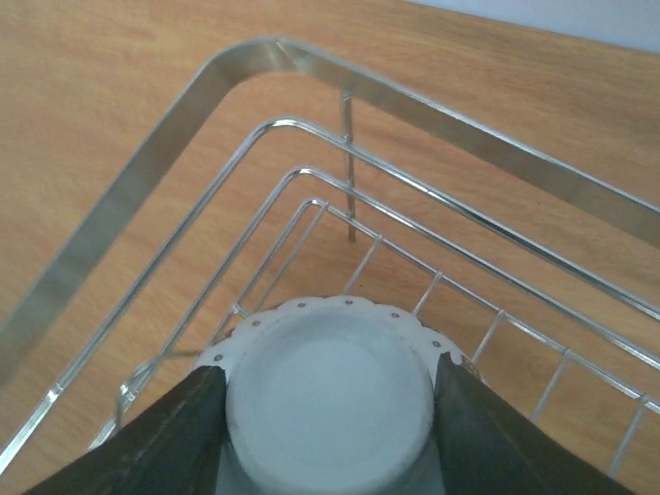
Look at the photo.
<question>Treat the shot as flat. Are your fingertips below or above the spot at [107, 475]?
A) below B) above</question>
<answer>B)</answer>
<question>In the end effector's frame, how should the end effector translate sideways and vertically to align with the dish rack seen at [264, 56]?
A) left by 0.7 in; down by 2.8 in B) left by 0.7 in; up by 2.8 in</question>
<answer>B)</answer>
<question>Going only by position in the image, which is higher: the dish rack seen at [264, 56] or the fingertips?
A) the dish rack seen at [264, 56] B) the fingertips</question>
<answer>A)</answer>
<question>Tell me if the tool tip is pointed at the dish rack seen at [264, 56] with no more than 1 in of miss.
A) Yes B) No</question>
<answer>B)</answer>
